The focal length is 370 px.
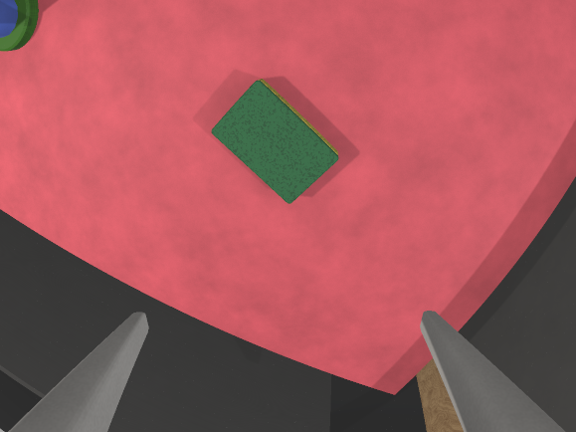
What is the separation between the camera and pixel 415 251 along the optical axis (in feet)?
1.349

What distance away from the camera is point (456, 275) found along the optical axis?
1.375 feet

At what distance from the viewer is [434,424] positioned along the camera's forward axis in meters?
1.238

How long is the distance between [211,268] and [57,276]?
1.559 ft

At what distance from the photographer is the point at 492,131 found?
0.343 m

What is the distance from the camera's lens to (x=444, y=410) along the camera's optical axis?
1.232m

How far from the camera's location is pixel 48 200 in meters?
0.437

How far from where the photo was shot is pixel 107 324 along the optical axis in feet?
2.167

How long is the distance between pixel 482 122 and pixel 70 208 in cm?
51.5

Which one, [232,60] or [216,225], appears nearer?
[232,60]

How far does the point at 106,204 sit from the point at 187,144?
14.2 centimetres

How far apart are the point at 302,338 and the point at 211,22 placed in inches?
15.95

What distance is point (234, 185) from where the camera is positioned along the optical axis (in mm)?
400

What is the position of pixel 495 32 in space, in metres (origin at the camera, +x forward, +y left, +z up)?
(0.299, -0.209, 0.185)

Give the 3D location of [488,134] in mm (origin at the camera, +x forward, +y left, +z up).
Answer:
(345, -213, 86)
